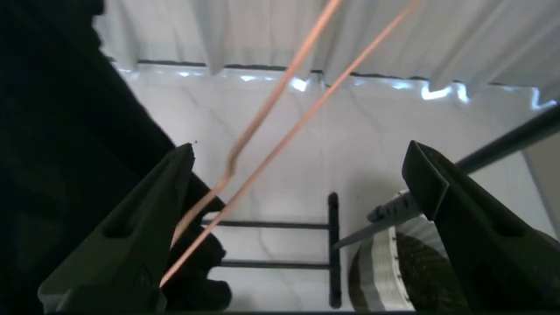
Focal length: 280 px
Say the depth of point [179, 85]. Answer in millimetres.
It's roughly 1281 mm from the lens.
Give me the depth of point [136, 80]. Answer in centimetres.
Estimated at 128.0 cm.
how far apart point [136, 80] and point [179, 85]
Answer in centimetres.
I get 20.1 cm.
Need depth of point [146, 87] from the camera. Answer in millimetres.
I'd say 1269 mm.
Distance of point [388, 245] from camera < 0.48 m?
Nope
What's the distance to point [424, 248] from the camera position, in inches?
36.3 in from the camera.
